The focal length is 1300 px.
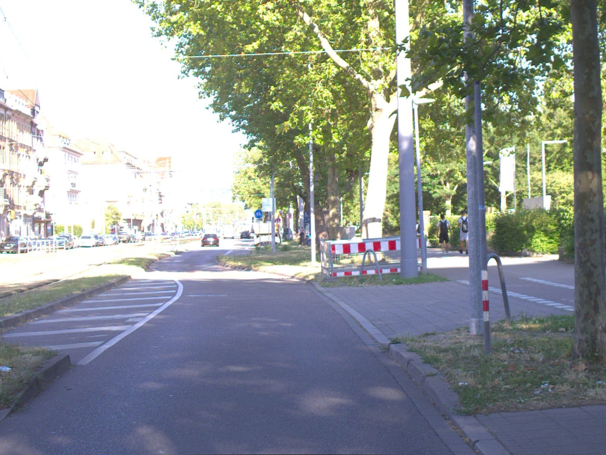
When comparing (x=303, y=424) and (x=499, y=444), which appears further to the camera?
(x=303, y=424)

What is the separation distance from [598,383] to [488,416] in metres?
1.58

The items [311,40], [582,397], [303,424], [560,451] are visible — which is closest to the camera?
[560,451]

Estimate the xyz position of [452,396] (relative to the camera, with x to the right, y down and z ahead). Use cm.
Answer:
(119, 132, 1029)

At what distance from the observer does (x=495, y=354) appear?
12513 mm

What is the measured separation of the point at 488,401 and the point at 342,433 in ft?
4.67

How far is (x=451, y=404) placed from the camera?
32.9 feet

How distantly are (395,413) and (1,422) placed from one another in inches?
116

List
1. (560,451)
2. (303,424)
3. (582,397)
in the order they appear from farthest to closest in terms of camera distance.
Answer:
(582,397), (303,424), (560,451)

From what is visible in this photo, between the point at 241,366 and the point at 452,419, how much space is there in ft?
11.7

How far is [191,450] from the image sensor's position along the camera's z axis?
828 centimetres

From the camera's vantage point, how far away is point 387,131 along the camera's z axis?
40.4 m

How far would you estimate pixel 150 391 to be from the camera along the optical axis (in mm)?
11062

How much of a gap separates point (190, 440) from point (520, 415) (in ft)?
8.14

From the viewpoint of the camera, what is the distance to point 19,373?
1096 centimetres

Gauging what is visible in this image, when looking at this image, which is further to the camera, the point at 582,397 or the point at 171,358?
the point at 171,358

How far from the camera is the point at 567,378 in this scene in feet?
35.8

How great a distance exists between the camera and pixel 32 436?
8.74 metres

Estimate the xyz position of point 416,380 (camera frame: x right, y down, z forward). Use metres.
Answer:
(1.03, 1.38, 11.83)

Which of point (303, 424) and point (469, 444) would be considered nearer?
point (469, 444)

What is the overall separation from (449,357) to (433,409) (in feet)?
8.89

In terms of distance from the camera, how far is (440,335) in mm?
15903

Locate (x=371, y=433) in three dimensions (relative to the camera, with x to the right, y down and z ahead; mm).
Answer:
(473, 1418, 9003)
